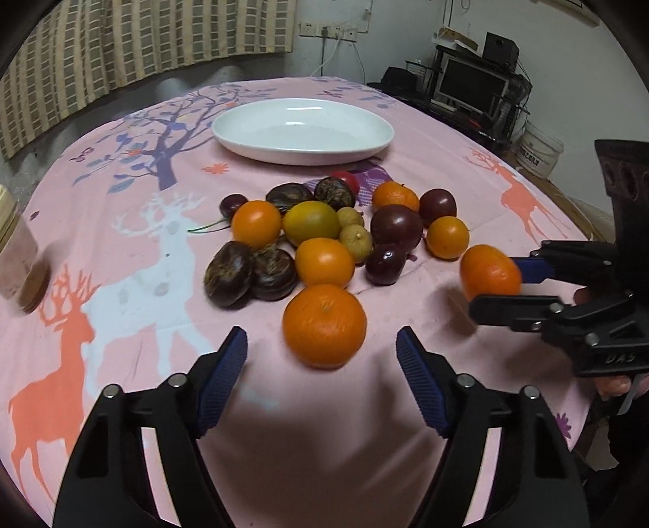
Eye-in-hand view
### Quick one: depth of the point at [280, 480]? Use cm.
9.2 cm

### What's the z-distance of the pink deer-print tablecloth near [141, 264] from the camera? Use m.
0.167 m

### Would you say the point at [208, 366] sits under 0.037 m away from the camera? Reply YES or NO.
NO

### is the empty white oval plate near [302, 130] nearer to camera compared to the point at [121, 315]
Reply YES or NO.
NO

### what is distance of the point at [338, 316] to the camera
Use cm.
12.1 cm

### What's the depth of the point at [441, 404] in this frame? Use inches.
2.6 in

